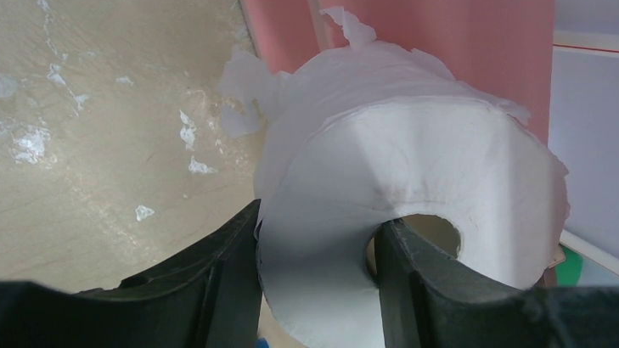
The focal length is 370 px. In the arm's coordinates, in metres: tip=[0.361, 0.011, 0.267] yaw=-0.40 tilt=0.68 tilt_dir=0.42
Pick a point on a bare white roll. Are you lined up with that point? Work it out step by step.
Bare white roll: at (393, 144)
Spot straight below the gripper: (205, 89)
Offset right in the image ≈ 0.008 m
Offset up in the image ≈ 0.036 m (as if seen from straight overhead; perspective puts the point's pixel below the landing spot)
Image right, in the arm's axes = (cos(yaw), sin(yaw)) = (cos(-0.40), sin(-0.40)) = (0.921, -0.389)
Image up, in the arm's axes = (-sin(yaw), cos(yaw)) = (0.389, 0.921)
Move = offset right · image right + offset up · image up = 0.008 · (0.921, -0.389) + 0.036 · (0.389, 0.921) = (0.021, 0.030) m
Target = tip + move = (0.361, 0.011) + (0.021, 0.030) = (0.382, 0.041) m
Length of the move = √(0.021² + 0.030²) = 0.037 m
Lined up (within 0.02 m)? 0.037 ≥ 0.02, so no
